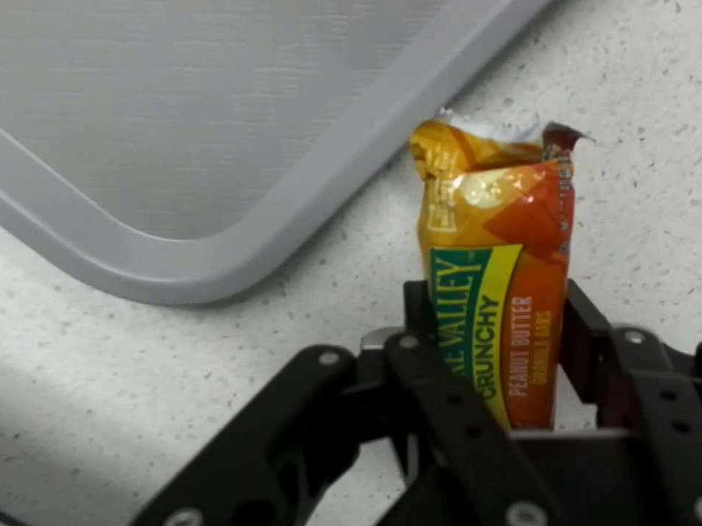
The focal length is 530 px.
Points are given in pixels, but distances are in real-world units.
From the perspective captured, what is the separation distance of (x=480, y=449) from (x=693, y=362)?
2.87 inches

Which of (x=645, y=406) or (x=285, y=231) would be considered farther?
(x=285, y=231)

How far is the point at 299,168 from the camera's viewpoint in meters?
0.191

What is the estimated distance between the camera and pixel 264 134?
0.617 ft

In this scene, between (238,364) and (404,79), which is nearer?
(404,79)

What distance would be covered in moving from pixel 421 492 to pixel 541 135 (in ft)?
0.295

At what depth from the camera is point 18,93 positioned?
0.188 metres

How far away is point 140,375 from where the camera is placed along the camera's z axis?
0.777 ft

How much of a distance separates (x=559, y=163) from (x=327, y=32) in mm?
90

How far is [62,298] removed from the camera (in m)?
0.223

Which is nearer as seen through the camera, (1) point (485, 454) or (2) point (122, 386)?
(1) point (485, 454)

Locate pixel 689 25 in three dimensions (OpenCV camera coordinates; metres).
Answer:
(0.112, -0.079, 0.168)

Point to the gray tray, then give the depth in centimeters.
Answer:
(175,267), 20.1 centimeters

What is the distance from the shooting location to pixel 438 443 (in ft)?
0.279

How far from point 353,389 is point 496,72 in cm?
12.1

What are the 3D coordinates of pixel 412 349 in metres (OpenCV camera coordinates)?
(0.014, 0.020, 0.122)

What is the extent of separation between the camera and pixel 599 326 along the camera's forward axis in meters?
0.129

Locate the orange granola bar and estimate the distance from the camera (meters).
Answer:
(494, 277), 0.137 meters

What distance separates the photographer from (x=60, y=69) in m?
0.184
